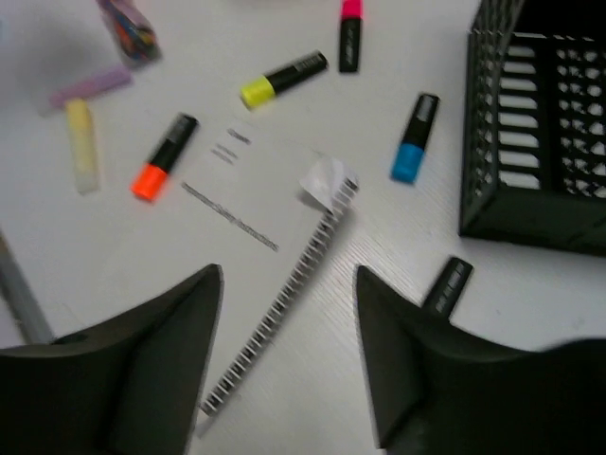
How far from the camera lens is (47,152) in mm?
428

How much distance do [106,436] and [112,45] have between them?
0.55 meters

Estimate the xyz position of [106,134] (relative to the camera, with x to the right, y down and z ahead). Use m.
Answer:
(-0.230, -0.115, 0.429)

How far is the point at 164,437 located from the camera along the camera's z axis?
8.8 centimetres

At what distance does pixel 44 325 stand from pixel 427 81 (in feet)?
1.55

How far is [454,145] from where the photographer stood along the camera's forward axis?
38.4 cm

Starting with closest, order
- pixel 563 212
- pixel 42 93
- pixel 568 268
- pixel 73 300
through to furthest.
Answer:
pixel 563 212 < pixel 568 268 < pixel 73 300 < pixel 42 93

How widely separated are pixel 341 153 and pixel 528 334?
241 millimetres

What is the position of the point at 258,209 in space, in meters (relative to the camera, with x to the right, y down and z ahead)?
(-0.044, -0.022, 0.358)

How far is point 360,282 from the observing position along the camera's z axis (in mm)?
138

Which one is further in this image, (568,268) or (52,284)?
(52,284)

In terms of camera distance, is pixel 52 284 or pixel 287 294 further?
pixel 52 284

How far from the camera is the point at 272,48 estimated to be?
0.45 m

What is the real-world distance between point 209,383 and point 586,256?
1.154 feet

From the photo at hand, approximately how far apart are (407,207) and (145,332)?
0.32 meters

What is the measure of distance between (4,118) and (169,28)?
233mm

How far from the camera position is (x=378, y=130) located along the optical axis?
398mm

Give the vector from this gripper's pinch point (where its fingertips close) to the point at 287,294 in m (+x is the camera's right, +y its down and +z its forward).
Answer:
(-0.007, 0.036, 0.168)

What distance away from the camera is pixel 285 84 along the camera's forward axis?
419mm

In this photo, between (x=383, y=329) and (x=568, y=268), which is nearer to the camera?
(x=383, y=329)

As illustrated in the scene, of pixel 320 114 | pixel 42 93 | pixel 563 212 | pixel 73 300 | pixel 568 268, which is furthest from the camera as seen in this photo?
pixel 42 93

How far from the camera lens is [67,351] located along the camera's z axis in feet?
0.21

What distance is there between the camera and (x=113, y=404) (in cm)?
6.4

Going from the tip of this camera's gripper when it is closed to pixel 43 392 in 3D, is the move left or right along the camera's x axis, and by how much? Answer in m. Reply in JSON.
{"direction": "left", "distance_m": 0.030}

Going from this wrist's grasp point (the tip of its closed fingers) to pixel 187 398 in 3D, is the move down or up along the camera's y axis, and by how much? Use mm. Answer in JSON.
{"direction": "down", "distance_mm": 31}

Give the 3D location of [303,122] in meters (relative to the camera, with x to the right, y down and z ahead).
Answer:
(0.000, -0.122, 0.410)

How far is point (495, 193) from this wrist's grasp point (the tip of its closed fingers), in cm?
19.8
